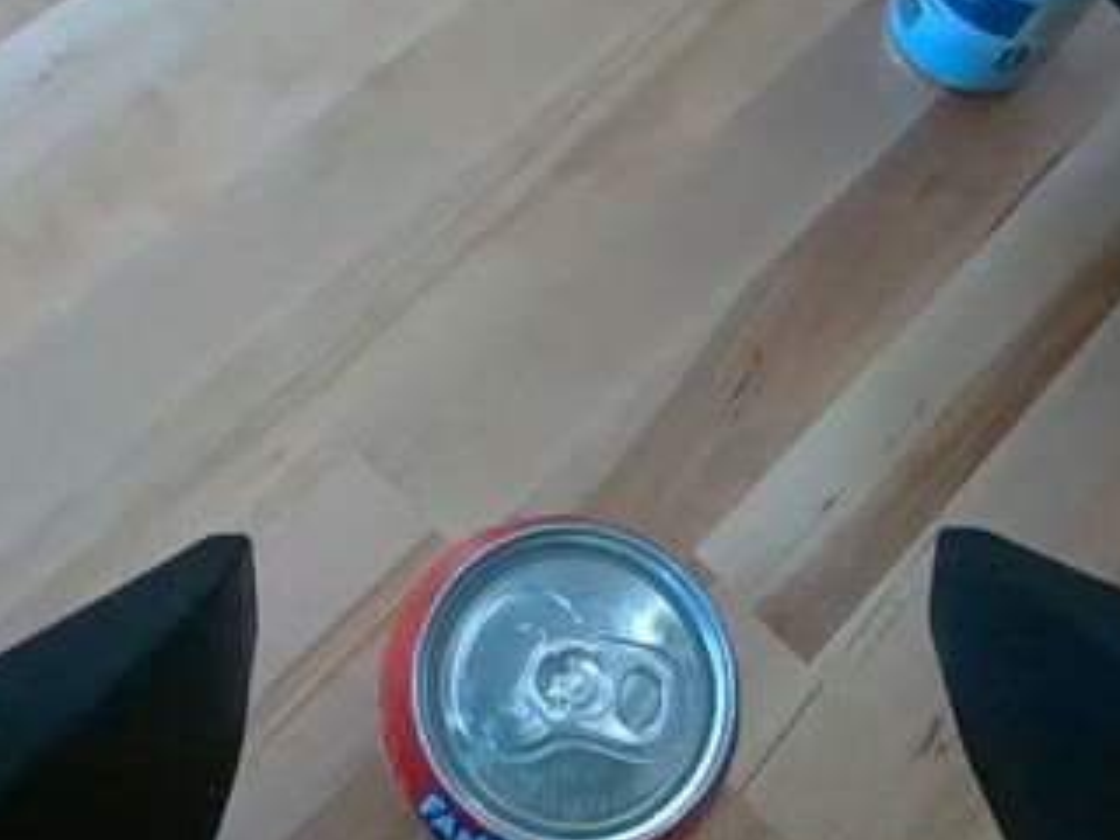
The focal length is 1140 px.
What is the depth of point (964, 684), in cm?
9.9
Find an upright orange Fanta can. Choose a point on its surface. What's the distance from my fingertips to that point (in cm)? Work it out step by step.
Where the fingertips would meet: at (599, 594), depth ≈ 11.0 cm
Upright orange Fanta can: at (558, 701), depth ≈ 18.6 cm
Ahead = object depth - fingertip depth = 18.6 - 11.0 = 7.6 cm
Right of the fingertips ≈ 0.0 cm
Down from the fingertips ≈ 3.1 cm
Straight-line distance = sqrt(ahead^2 + right^2 + down^2) = sqrt(7.6^2 + 0.0^2 + 3.1^2) = 8.2 cm
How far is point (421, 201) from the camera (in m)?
0.353
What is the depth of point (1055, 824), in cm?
8.6
